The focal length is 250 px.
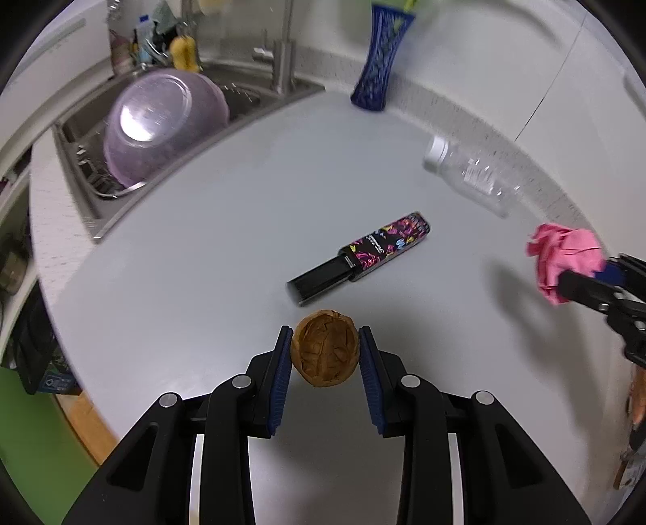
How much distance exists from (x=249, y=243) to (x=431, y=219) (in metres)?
0.17

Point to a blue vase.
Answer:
(378, 61)

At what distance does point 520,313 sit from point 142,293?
1.141ft

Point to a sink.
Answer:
[81, 162]

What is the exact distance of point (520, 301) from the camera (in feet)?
0.67

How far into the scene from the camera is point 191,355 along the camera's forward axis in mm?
144

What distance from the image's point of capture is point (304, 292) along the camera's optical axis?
0.526ft

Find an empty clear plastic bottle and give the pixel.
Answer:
[472,176]

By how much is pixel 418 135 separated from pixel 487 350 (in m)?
0.29

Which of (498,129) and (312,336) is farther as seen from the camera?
(498,129)

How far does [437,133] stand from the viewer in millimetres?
317

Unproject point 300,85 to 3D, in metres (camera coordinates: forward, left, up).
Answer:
(0.326, 0.042, 0.317)

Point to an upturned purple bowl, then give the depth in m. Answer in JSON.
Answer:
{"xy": [162, 121], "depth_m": 0.210}

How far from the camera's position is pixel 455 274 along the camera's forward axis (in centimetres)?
20.3

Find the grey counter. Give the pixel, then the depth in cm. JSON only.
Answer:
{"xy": [182, 263], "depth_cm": 17.1}

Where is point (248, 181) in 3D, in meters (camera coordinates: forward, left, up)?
(0.215, 0.072, 0.087)

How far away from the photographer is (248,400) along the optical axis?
7.1 cm

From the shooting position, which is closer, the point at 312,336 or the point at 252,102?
the point at 312,336

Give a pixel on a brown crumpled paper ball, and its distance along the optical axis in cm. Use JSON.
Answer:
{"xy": [325, 353], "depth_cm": 11.5}

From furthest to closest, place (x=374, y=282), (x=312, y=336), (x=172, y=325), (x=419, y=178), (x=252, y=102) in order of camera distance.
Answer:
1. (x=252, y=102)
2. (x=419, y=178)
3. (x=374, y=282)
4. (x=172, y=325)
5. (x=312, y=336)

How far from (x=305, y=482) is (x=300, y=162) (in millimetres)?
275

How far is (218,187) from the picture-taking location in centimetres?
20.7

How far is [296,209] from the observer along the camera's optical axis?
207 millimetres
